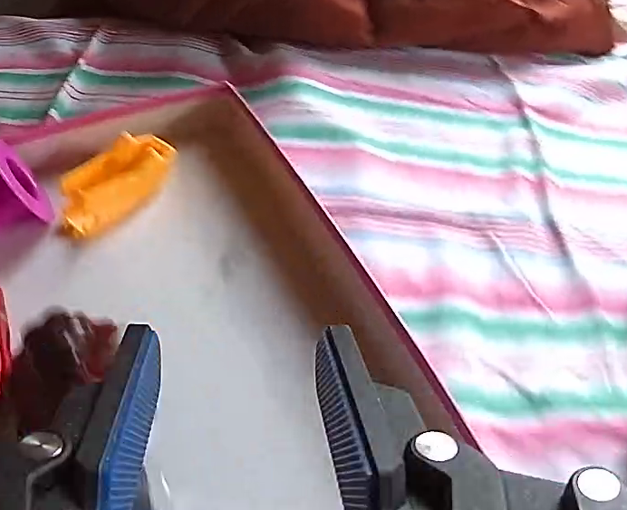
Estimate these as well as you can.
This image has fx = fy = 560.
### Please report the distance between the lens and the surface at (620, 238).
345 millimetres

### what's the real distance the surface at (265, 49) to the surface at (490, 242)
229 millimetres

### Tell me the distance from the viewpoint to the surface at (537, 407).
256 millimetres

### does the surface at (497, 187) exceed 600 millimetres in distance from the camera
No

### Check the photo: how much farther is the surface at (265, 49) than the surface at (490, 242)?
91 millimetres

